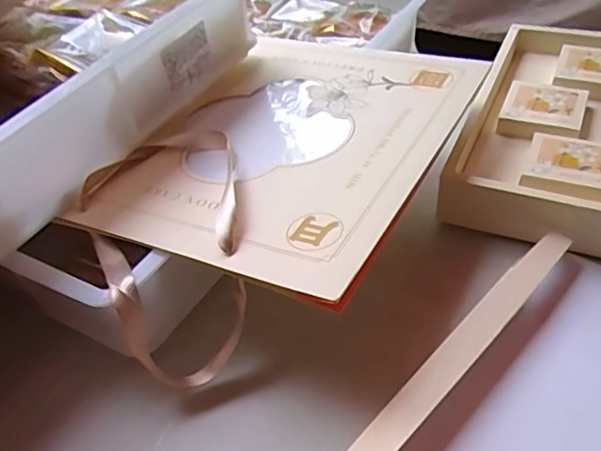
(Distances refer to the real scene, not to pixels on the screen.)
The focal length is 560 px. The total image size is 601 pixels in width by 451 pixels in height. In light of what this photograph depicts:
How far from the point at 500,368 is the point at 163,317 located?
28.2 centimetres

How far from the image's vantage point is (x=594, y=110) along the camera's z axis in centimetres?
63.1

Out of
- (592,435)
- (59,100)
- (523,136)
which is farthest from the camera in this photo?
(523,136)

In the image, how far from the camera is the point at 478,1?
217.9 cm

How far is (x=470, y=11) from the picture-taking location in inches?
87.55

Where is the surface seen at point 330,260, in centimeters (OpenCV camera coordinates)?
(2.2, 2.6, 40.4)

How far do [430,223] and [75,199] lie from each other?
13.52 inches

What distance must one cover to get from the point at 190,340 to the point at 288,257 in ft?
0.456

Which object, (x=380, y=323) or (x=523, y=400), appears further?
(x=380, y=323)

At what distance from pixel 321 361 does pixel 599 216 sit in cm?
29.3

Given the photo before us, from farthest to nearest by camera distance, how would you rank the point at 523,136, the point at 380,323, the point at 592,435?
the point at 523,136 → the point at 380,323 → the point at 592,435

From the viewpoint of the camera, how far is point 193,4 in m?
0.567

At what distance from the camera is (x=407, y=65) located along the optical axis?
616 millimetres

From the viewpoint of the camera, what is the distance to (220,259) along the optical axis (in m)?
0.426

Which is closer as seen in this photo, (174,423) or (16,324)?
(174,423)

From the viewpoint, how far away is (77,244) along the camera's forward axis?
52.0 cm

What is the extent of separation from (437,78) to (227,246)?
0.995ft

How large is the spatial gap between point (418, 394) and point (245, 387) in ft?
0.486

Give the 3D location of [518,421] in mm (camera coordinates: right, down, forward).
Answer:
(171, 153, 419)

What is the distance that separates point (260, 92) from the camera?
62.0 centimetres

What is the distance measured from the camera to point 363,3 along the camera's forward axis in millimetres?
816

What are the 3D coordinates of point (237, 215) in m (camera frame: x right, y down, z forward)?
(-0.050, -0.008, 0.451)

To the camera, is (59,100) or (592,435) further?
(59,100)
